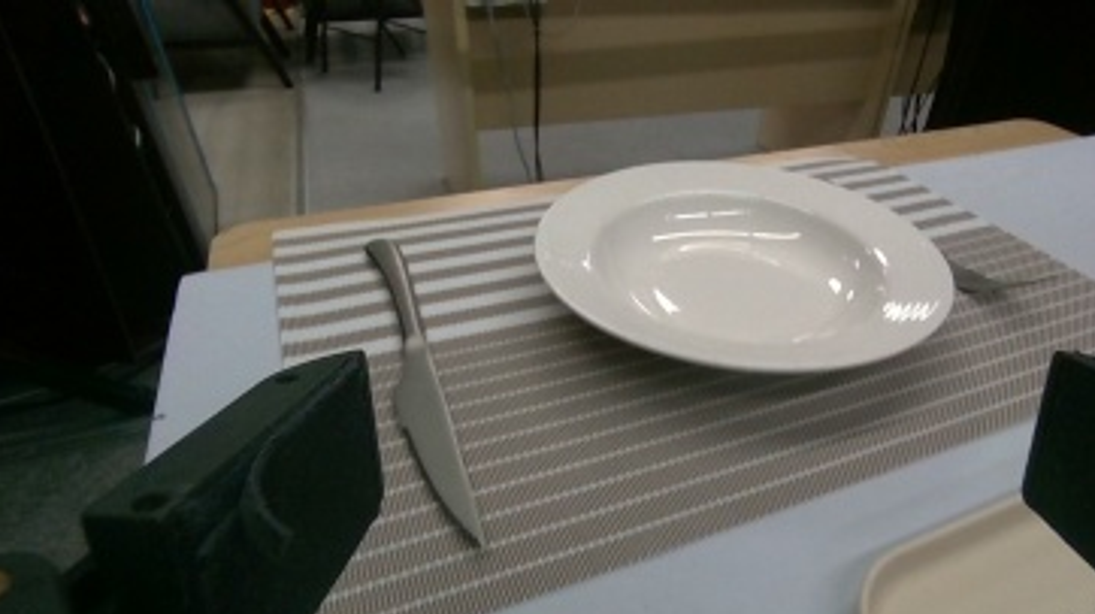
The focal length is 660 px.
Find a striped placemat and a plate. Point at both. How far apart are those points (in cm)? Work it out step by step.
Striped placemat: pixel (633, 449), depth ≈ 27.2 cm
Plate: pixel (736, 264), depth ≈ 38.2 cm
Difference across the image ≈ 11.1 cm
Depth difference = 38.2 - 27.2 = 11.0 cm
Total distance = √(difference across the image² + depth difference²) = √(11.1² + 11.0²) = 15.6 cm
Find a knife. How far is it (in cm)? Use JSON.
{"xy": [415, 400], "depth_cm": 28.5}
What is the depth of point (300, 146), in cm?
224.6
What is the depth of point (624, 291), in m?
0.341
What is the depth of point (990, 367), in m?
0.329
